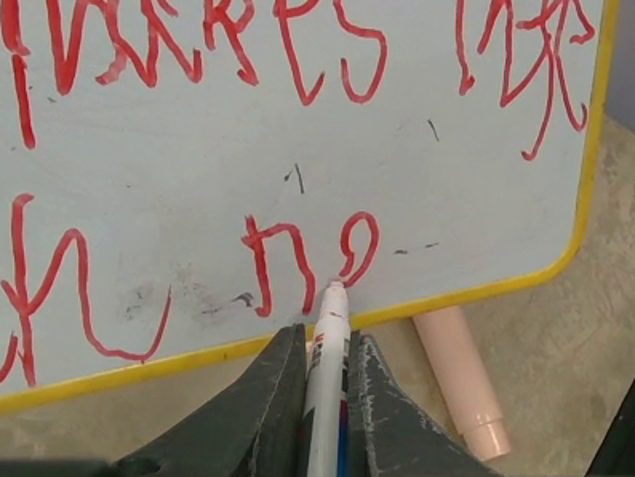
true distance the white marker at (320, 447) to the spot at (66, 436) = 0.298 m
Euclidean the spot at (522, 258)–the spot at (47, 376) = 0.159 m
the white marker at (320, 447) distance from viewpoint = 0.109 m
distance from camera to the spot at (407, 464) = 0.075 m
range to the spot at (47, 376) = 0.178 m
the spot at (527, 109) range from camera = 0.202 m
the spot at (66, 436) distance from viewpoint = 0.360 m
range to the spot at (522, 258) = 0.223 m
